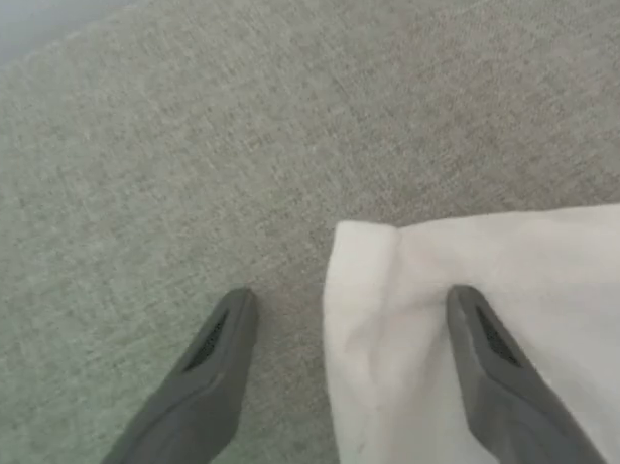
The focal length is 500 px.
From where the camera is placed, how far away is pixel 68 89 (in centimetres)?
13.9

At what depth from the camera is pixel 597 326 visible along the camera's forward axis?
9.7 cm

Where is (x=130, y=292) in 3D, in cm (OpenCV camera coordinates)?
(-4.0, 1.3, 11.6)

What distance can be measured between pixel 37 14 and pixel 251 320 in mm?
220

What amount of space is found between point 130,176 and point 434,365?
83 millimetres

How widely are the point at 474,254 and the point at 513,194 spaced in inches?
0.67

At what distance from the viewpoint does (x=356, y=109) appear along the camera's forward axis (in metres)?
0.121

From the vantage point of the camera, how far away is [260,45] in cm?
13.3

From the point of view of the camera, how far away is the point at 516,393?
7.2cm

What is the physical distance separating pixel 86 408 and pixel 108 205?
46 mm

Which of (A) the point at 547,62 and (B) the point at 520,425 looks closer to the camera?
(B) the point at 520,425

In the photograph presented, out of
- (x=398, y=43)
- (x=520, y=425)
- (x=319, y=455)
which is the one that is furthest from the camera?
(x=398, y=43)

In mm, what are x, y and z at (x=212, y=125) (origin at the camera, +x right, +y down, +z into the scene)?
(-24, -26, 127)

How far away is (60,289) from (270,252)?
0.158 ft

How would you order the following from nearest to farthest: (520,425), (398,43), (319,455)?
(520,425)
(319,455)
(398,43)

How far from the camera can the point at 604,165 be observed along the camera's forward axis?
0.107 meters

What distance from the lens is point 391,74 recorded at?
0.123m

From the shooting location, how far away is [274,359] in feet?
0.349

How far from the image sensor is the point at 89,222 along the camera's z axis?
0.123 m

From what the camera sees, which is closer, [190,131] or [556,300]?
[556,300]

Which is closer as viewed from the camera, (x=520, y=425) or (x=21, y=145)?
(x=520, y=425)

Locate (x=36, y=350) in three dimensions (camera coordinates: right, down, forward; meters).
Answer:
(-0.059, 0.026, 0.115)

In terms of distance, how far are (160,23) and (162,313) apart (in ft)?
0.265
